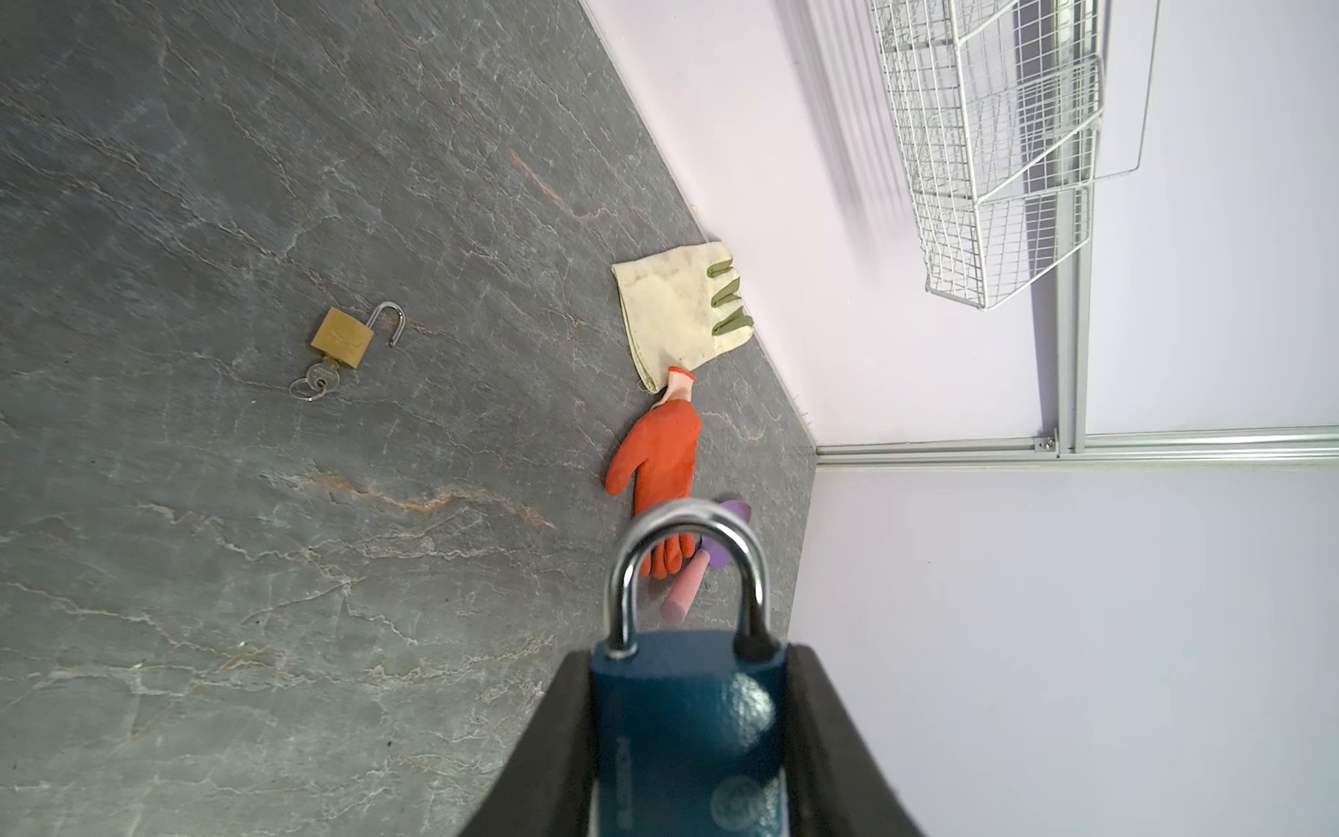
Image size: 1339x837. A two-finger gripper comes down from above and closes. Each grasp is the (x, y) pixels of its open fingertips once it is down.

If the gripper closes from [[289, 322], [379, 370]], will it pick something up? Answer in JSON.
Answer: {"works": true}

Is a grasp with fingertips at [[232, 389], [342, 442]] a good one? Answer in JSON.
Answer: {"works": false, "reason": "misses"}

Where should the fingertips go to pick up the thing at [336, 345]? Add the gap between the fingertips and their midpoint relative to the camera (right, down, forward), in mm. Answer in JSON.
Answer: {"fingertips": [[287, 331], [375, 371]], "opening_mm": 46, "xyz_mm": [-198, -32, 270]}

